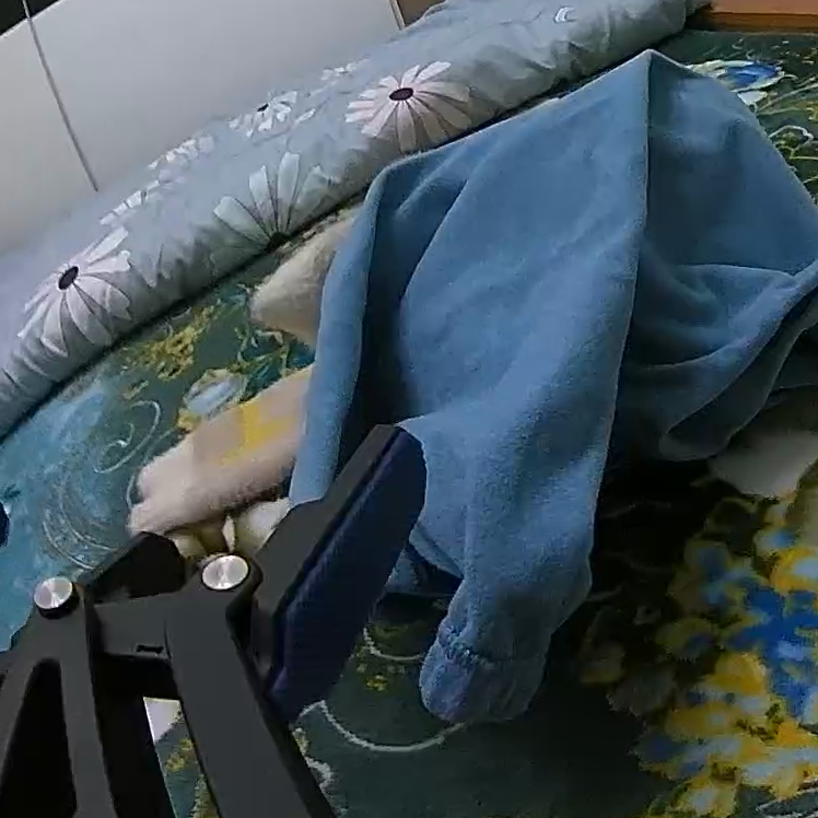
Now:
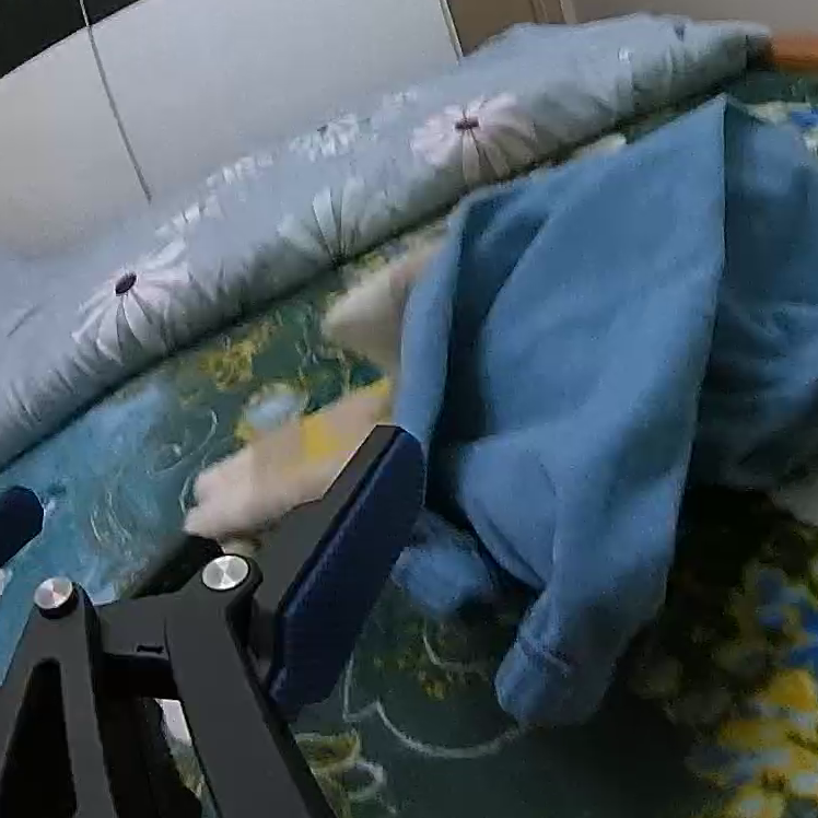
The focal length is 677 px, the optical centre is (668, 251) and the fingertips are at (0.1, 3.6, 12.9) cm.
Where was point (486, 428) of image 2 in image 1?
[403, 408]
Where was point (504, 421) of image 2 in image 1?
[421, 401]
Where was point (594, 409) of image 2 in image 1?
[509, 385]
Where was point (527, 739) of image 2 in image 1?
[470, 733]
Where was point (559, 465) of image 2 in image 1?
[469, 447]
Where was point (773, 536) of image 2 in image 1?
[715, 510]
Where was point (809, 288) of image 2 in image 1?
[742, 247]
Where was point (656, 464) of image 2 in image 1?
[572, 442]
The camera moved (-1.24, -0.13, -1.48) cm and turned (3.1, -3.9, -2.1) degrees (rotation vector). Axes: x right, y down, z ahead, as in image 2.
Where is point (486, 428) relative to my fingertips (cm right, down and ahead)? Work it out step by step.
Match in image 1: (403, 408)
Lens distortion: too large to triangulate
Estimated depth ≈ 24.4 cm
Right of the camera ≈ -6.9 cm
Down from the camera ≈ 6.7 cm
Offset = (right, down, depth) − fingertips = (-6.9, 6.7, 24.4) − (0.1, 3.6, 12.9) = (-7.0, 3.1, 11.5) cm
Would closing now pinch that exact spot? no
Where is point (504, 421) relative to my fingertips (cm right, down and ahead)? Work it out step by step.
Match in image 1: (421, 401)
Lens distortion: too large to triangulate
Estimated depth ≈ 24.5 cm
Right of the camera ≈ -6.2 cm
Down from the camera ≈ 6.4 cm
Offset = (right, down, depth) − fingertips = (-6.2, 6.4, 24.5) − (0.1, 3.6, 12.9) = (-6.3, 2.8, 11.6) cm
Would closing now pinch that exact spot? no
